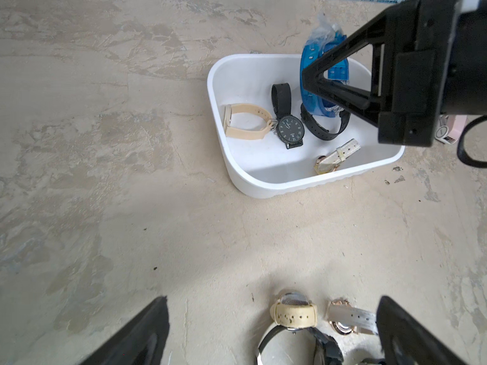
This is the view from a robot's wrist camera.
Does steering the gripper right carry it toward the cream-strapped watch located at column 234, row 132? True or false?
false
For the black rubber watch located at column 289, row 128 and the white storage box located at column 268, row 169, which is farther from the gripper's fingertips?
the black rubber watch
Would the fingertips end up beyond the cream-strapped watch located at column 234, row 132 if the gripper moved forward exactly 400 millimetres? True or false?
true
